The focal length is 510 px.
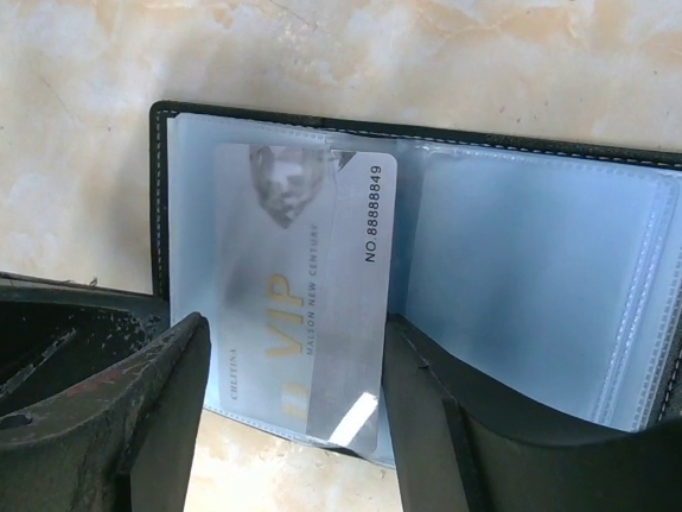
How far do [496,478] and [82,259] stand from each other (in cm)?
17.2

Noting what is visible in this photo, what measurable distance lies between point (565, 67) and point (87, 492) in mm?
132

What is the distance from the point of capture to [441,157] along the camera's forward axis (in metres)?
0.131

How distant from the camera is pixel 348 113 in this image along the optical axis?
0.146 m

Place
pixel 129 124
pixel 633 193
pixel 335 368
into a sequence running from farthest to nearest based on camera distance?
1. pixel 129 124
2. pixel 335 368
3. pixel 633 193

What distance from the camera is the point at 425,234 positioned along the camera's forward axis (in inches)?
5.32

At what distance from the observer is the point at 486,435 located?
0.068 meters

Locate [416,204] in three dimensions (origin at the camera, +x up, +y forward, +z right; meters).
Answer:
(0.013, 0.134, 0.019)

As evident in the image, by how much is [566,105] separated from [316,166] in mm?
64

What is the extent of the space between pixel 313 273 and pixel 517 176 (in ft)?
0.190

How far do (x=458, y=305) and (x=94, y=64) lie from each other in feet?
0.465

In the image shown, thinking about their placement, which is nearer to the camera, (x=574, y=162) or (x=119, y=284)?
(x=574, y=162)

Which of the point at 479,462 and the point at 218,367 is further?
the point at 218,367

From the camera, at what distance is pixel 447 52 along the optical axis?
0.441ft

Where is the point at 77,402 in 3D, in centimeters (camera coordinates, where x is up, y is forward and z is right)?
(-2.4, 8.1, -4.3)

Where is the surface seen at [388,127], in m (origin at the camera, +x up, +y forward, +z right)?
(0.035, 0.143, 0.013)

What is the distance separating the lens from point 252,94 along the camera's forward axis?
0.153 meters

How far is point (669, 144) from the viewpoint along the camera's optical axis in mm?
125

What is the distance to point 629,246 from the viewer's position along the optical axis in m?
0.121

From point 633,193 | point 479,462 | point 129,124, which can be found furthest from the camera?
point 129,124

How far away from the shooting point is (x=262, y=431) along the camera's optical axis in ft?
0.590

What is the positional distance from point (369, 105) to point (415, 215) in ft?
0.114

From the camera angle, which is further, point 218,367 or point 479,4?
point 218,367
